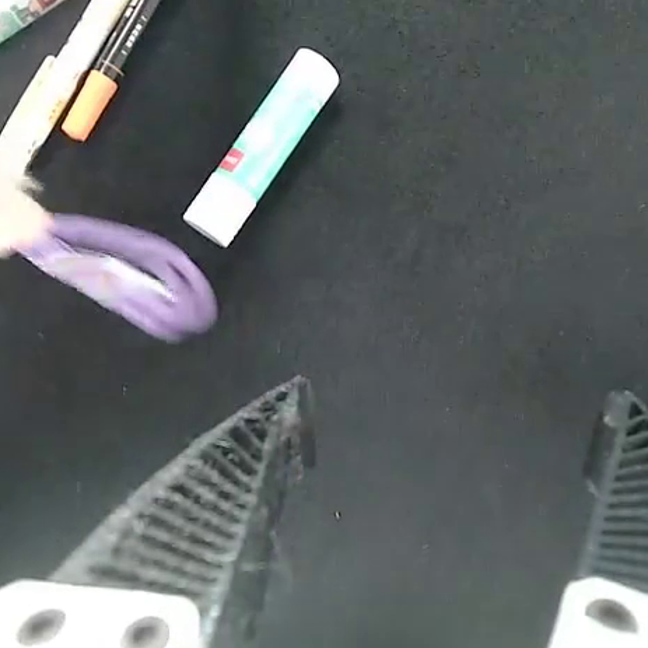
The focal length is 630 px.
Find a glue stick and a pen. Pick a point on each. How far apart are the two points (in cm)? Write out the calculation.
Glue stick: pixel (259, 146), depth ≈ 23.3 cm
Pen: pixel (62, 66), depth ≈ 23.9 cm
Difference across the image ≈ 8.1 cm
Depth difference = 23.9 - 23.3 = 0.6 cm
Straight-line distance = sqrt(difference across the image^2 + depth difference^2) = sqrt(8.1^2 + 0.6^2) = 8.1 cm
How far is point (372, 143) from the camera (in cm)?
26.1
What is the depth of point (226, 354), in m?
0.251
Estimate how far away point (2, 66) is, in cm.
24.8
